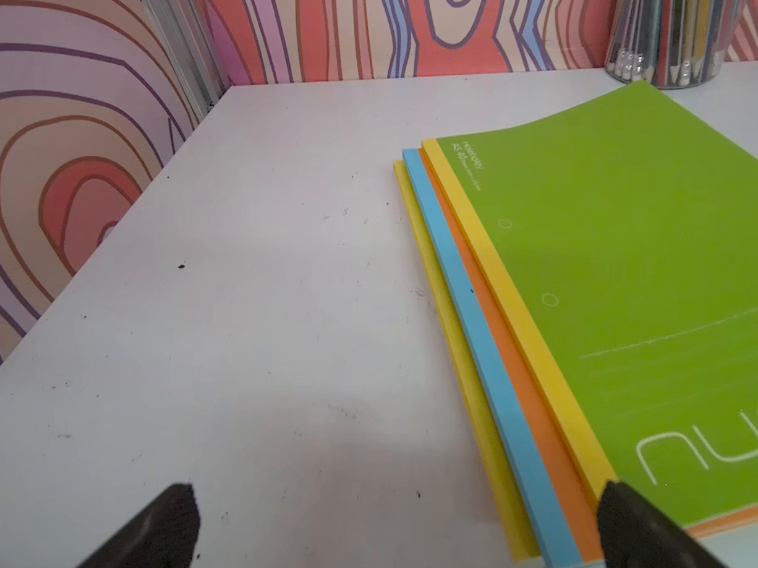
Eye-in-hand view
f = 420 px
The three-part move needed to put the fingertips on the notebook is 125 mm right, 5 mm up and 86 mm forward.
